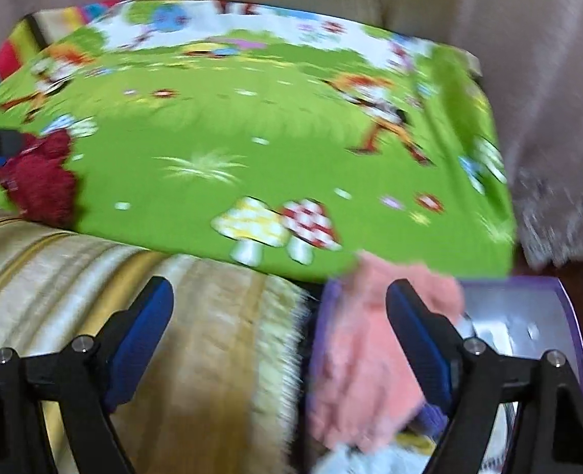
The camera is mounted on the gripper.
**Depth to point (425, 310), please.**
~95 millimetres.

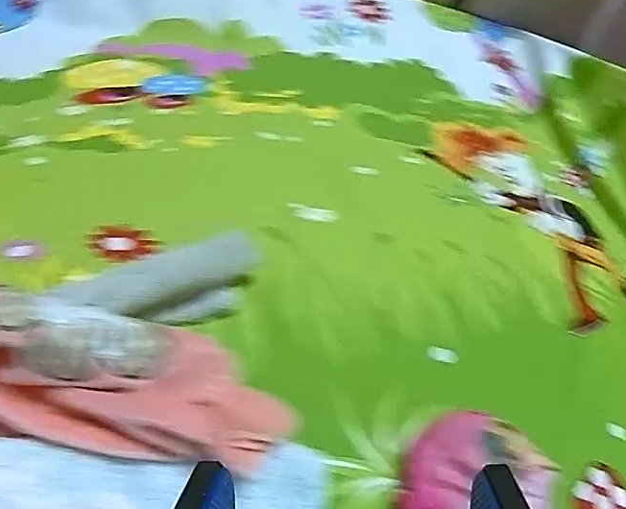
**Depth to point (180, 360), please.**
~213 millimetres.

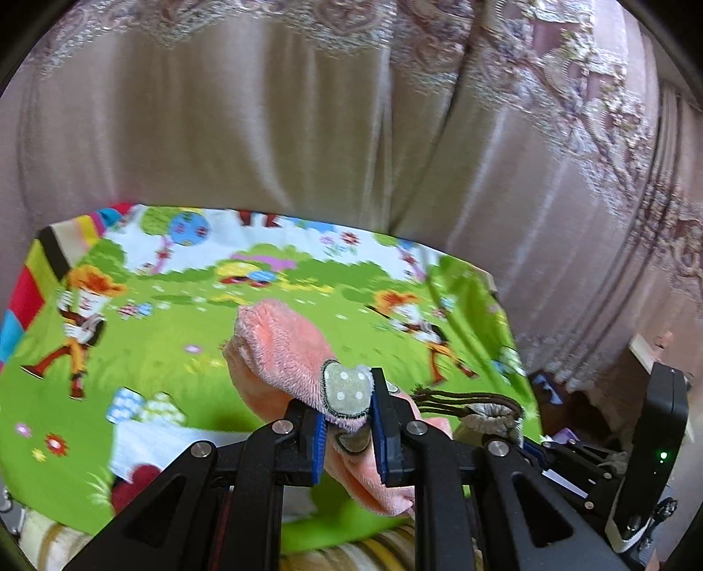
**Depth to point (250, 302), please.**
~436 millimetres.

